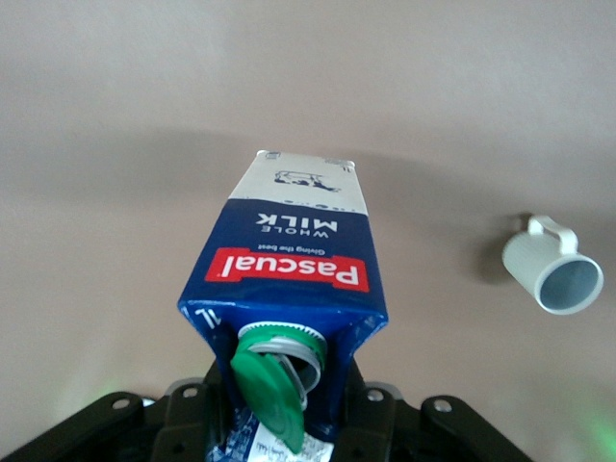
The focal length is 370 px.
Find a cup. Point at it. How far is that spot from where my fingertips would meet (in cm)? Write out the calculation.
Where the fingertips would meet: pixel (287, 376), depth ≈ 16.4 cm
Cup: pixel (563, 279), depth ≈ 52.3 cm
Forward = object depth - fingertip depth = 52.3 - 16.4 = 35.9 cm
Right of the fingertips ≈ 36.8 cm
Down from the fingertips ≈ 0.1 cm
Total distance = sqrt(forward^2 + right^2 + down^2) = sqrt(35.9^2 + 36.8^2 + 0.1^2) = 51.4 cm
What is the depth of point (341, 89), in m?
0.465
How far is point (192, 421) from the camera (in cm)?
9.7
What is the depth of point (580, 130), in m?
0.487
